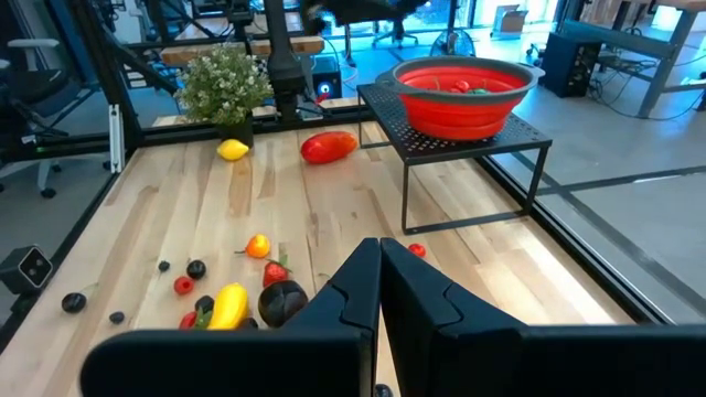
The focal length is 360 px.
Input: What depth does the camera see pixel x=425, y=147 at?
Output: Around 49 centimetres.
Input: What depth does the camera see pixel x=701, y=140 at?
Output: Around 240 centimetres.
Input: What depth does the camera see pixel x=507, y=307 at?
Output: Around 43 centimetres.
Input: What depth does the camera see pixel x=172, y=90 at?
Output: Around 78 centimetres.
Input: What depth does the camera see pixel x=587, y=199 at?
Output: Around 193 centimetres.
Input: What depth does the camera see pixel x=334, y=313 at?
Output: Around 6 centimetres.
